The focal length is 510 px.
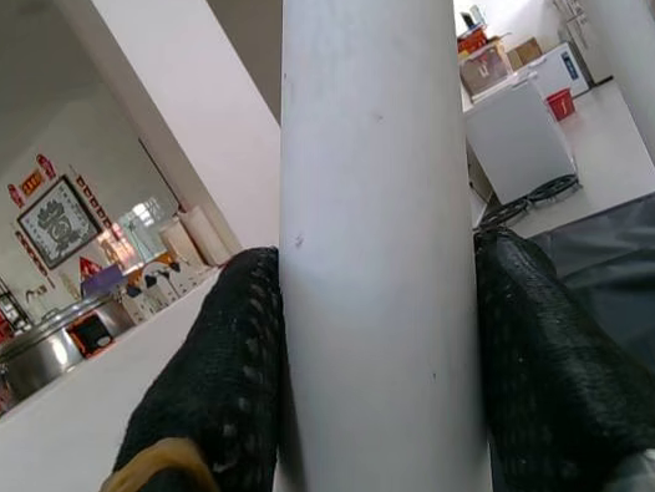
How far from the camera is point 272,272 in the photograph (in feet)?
0.278

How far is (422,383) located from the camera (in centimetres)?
7.4

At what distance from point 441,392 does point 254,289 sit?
0.032 m

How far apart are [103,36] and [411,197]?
4.305 feet

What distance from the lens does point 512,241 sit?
0.275 feet

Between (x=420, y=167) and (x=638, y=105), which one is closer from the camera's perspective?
(x=420, y=167)

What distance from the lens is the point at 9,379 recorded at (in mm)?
1036

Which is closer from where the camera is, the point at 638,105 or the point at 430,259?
the point at 430,259

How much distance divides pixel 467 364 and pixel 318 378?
0.075ft

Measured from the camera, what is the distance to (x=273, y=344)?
0.247ft

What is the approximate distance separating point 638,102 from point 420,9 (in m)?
0.296

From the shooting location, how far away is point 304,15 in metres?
0.084

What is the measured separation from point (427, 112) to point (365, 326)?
1.39 inches

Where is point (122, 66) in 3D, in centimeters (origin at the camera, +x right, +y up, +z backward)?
(-48.6, 42.7, -118.5)

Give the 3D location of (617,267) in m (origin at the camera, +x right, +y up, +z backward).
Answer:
(0.262, -0.019, -0.452)

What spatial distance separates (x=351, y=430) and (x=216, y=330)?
2.5cm

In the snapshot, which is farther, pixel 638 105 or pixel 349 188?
pixel 638 105

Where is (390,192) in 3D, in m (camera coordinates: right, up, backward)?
(0.010, 0.008, -0.076)

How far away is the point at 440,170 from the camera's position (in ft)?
0.261

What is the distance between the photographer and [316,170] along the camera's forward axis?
0.080m

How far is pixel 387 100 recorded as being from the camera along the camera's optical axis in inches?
3.07
